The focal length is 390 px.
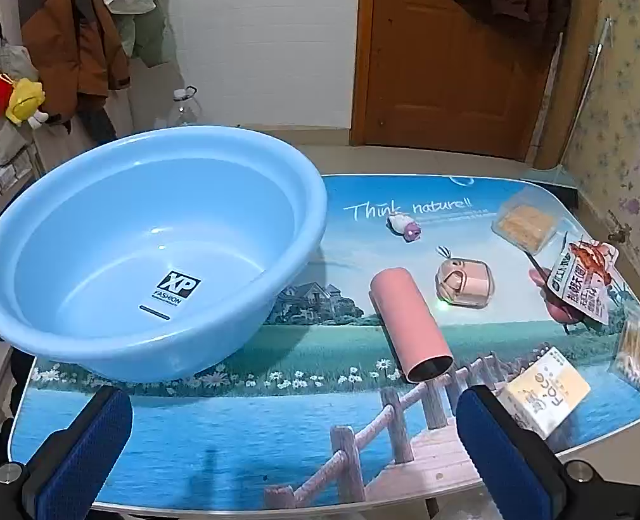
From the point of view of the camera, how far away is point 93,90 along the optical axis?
0.90 metres

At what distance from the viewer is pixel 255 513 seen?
0.19 meters

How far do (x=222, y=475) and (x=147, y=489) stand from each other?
0.163 ft

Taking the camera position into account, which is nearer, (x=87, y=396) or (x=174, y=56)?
(x=87, y=396)

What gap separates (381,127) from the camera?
1.69 m

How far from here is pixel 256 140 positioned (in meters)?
0.32

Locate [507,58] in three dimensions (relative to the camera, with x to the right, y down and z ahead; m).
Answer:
(0.852, -0.902, 1.430)

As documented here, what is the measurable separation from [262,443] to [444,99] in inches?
67.43

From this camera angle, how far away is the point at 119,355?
157mm

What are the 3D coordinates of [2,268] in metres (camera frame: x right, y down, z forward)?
(-0.232, 0.004, 0.216)

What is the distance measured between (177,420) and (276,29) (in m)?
1.56

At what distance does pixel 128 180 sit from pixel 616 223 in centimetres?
163.2

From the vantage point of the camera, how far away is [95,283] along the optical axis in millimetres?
317

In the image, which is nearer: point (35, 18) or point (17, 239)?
point (17, 239)

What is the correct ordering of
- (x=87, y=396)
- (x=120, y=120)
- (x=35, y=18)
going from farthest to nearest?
(x=120, y=120)
(x=35, y=18)
(x=87, y=396)

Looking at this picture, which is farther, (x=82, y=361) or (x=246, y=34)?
(x=246, y=34)

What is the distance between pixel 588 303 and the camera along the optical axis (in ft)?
1.02

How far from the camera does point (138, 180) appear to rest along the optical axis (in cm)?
34.1

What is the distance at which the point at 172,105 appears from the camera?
1.57 meters

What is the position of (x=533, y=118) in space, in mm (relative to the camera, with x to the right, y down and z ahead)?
(1062, -702, 1631)

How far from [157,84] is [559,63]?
181.3cm

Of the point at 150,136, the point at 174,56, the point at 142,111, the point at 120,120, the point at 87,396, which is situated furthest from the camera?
the point at 142,111

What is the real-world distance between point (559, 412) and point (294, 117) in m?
1.66
